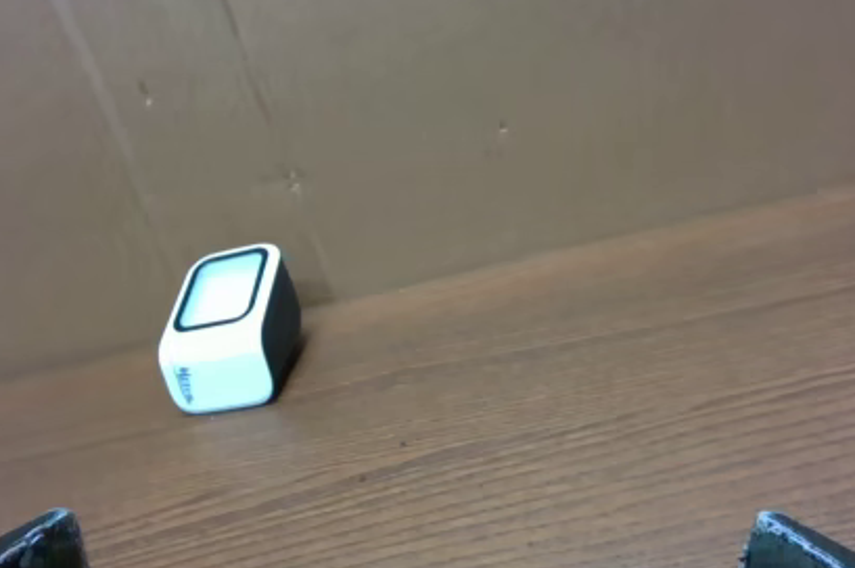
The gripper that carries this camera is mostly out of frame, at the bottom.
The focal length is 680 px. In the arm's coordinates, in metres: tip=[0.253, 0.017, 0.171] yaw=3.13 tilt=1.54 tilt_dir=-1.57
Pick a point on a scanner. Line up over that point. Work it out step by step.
Scanner: pixel (228, 328)
Going straight down, the gripper lands: below the image
Gap right in the image ≈ -0.183 m
Gap up in the image ≈ 0.377 m
Image right, in the arm's axes = (cos(yaw), sin(yaw)) = (cos(3.13), sin(3.13)) = (-1.000, 0.012)
Image up, in the arm's axes = (-sin(yaw), cos(yaw)) = (-0.012, -1.000)
Move = gap right × image right + gap up × image up = -0.183 × (-1.000, 0.012) + 0.377 × (-0.012, -1.000) = (0.178, -0.379) m
Target = tip + move = (0.253, 0.017) + (0.178, -0.379) = (0.431, -0.362) m
Distance to move = √(0.178² + (-0.379)²) = 0.419 m
Lined up to begin with (within 0.02 m)? 0.419 ≥ 0.02, so no
